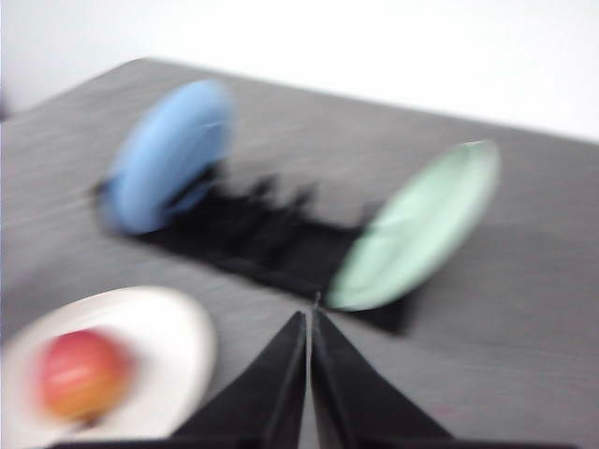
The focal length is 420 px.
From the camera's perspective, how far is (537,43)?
0.642 meters

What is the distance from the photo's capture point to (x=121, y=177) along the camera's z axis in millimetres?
429

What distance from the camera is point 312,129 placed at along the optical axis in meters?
0.745

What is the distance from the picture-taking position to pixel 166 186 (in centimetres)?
46.5

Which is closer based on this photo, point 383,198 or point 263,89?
point 383,198

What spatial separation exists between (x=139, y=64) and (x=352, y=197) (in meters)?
0.698

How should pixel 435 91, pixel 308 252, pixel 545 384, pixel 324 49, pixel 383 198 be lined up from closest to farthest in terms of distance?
1. pixel 545 384
2. pixel 308 252
3. pixel 383 198
4. pixel 435 91
5. pixel 324 49

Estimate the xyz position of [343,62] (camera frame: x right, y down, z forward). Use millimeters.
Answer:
(69, -309, 812)

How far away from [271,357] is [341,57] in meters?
0.799

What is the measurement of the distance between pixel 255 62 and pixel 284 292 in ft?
1.994

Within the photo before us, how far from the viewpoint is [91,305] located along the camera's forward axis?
45.4 centimetres

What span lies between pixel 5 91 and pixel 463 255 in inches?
63.85

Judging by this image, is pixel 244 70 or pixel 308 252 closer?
pixel 308 252

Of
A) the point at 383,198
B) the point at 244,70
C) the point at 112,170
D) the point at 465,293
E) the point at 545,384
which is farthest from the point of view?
the point at 244,70

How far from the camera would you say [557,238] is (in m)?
0.525

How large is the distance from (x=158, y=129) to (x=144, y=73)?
2.057ft

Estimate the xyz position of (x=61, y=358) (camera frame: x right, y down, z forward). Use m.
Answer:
(-0.204, 0.112, 0.352)

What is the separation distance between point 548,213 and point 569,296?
0.459ft

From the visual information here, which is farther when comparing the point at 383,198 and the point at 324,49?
the point at 324,49

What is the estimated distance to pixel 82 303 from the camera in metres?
0.453

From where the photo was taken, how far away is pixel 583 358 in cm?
40.5

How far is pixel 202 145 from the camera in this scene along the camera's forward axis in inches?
19.55

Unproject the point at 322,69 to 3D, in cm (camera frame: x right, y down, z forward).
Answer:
(2.9, -30.6, 84.4)
